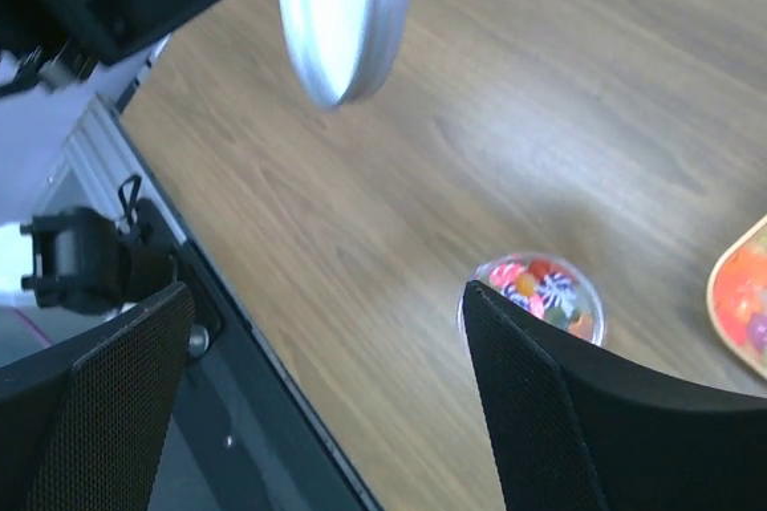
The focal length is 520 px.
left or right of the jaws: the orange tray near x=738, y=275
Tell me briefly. Right.
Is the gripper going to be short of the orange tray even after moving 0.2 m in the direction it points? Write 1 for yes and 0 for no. 0
